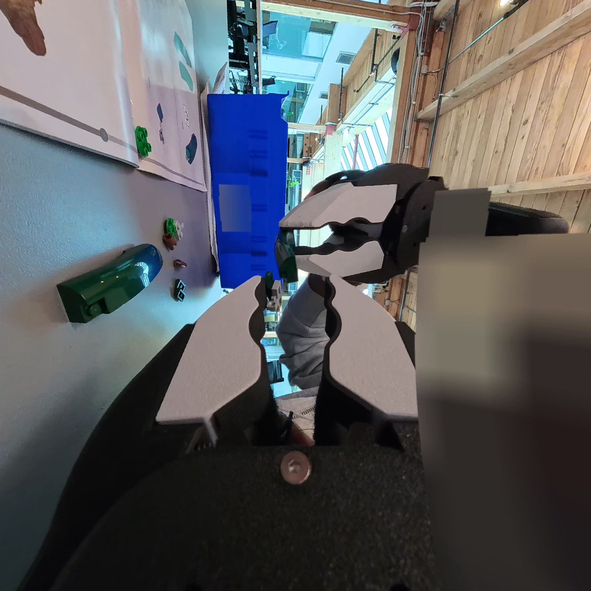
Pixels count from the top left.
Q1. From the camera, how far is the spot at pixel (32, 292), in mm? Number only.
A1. 82

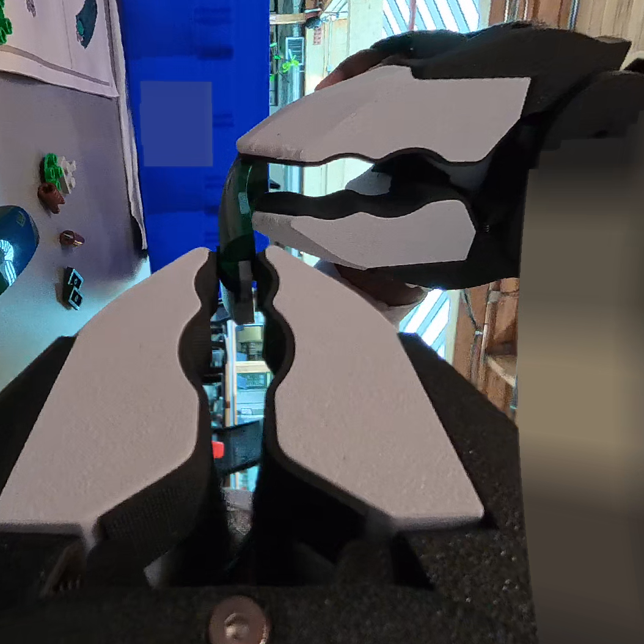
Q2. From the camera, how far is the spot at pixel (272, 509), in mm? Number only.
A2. 80

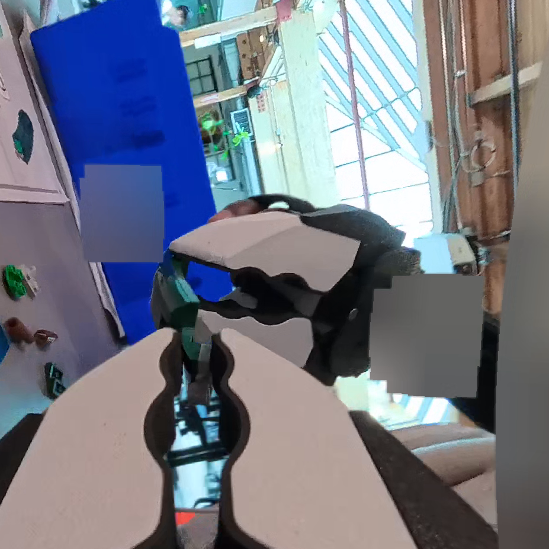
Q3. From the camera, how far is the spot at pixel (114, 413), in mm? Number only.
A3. 87

